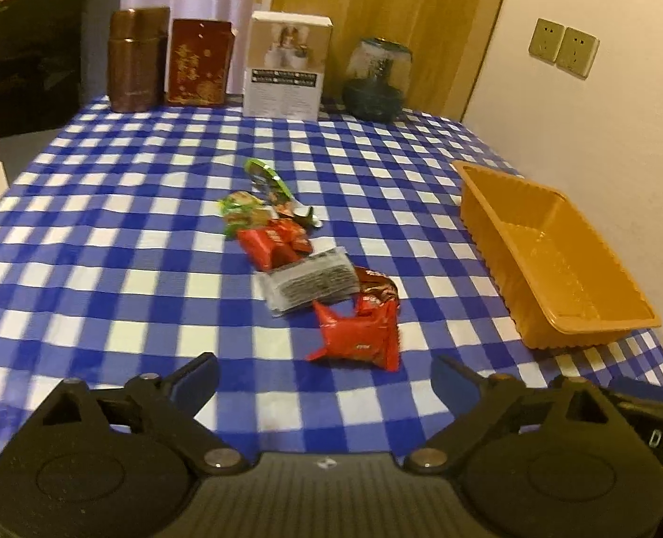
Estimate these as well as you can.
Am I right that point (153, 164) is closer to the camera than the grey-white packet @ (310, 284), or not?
no
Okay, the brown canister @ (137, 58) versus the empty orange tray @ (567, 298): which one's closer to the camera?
the empty orange tray
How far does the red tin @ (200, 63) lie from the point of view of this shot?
19.8 inches
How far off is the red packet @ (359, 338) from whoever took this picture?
9.4 inches
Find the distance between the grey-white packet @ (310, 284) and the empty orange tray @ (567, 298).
12.6 inches
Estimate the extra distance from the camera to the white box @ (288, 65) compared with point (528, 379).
9.8 inches
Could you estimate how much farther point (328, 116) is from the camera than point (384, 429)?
16.1 inches
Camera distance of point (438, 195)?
18.8 inches
